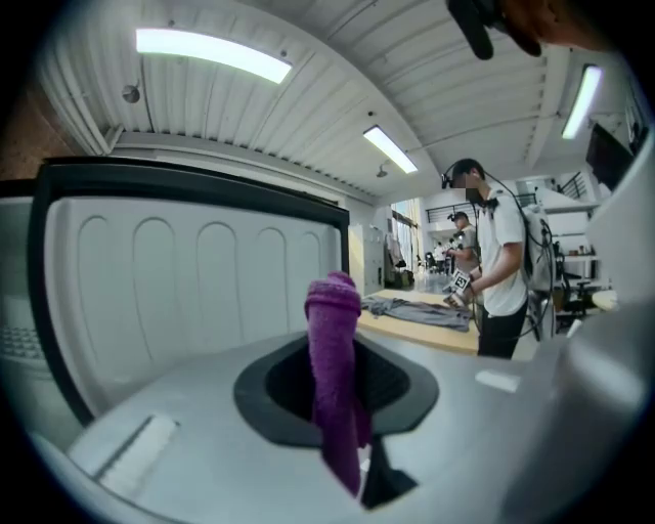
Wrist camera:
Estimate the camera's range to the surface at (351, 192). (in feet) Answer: 10
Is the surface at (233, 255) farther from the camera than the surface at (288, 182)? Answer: no
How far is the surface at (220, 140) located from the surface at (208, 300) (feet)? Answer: 8
